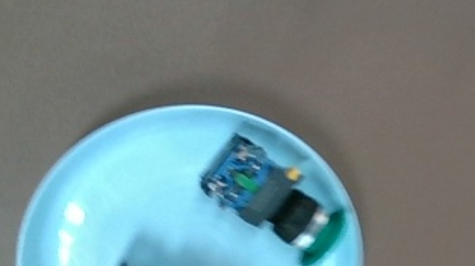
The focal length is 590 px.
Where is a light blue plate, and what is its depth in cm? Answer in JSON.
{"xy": [120, 198], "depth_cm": 32.0}
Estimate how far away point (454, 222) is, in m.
0.367
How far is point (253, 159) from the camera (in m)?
0.307
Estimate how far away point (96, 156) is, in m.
0.307
